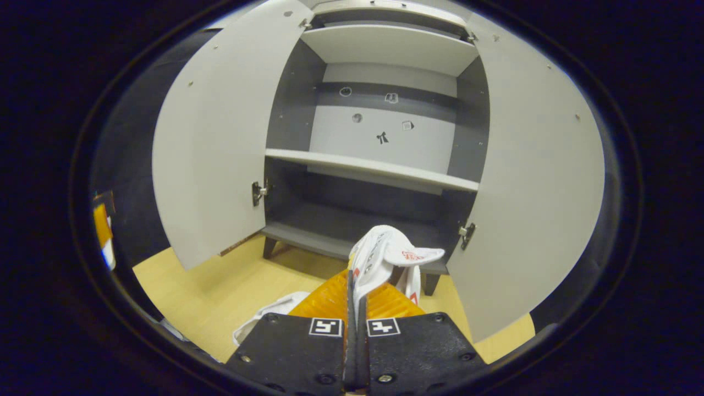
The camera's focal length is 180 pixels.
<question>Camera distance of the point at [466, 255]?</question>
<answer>~25.3 cm</answer>
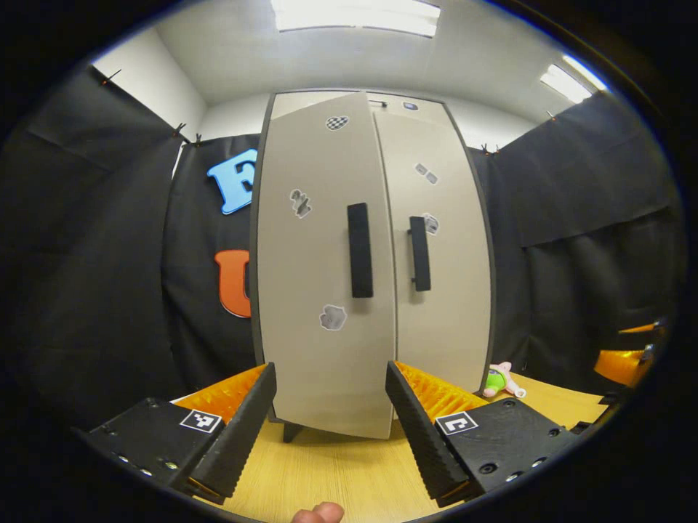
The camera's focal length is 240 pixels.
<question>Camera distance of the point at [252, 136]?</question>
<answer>~97.9 cm</answer>
